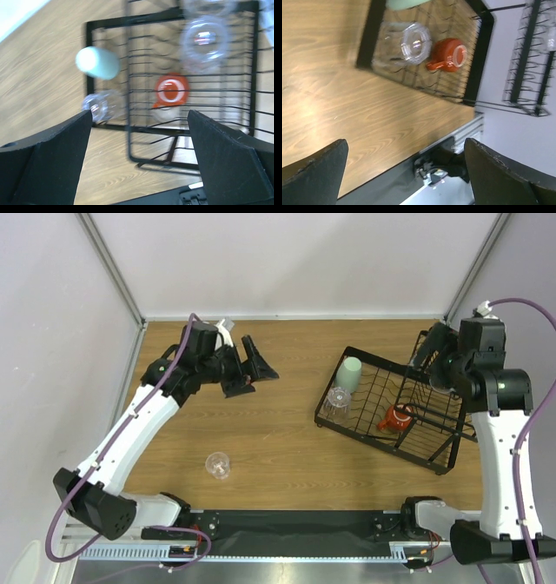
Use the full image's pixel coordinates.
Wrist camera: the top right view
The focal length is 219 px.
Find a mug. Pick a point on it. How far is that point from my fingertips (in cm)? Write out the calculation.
Where the fingertips would meet: at (405, 142), depth ~ 14.9 cm
Mug: at (449, 54), depth ~ 50.2 cm
Forward = object depth - fingertip depth = 50.2 - 14.9 = 35.3 cm
Right of the fingertips ~ 9.8 cm
Down from the fingertips ~ -16.0 cm
Straight-line distance = sqrt(forward**2 + right**2 + down**2) = sqrt(35.3**2 + 9.8**2 + (-16.0)**2) = 40.0 cm
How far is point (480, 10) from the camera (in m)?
0.626
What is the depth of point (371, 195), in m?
0.511
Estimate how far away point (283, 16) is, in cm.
31.8
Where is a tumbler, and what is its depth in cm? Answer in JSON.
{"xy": [409, 42], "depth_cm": 36.1}
